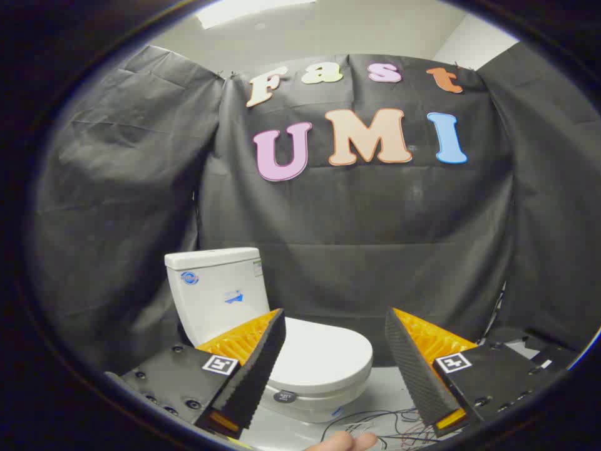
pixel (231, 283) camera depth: 23.8 inches.
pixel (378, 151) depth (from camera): 29.1 inches.
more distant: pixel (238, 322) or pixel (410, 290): Pixel (410, 290).
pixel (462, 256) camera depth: 25.8 inches.
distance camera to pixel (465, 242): 25.8 inches.
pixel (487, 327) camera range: 22.8 inches.
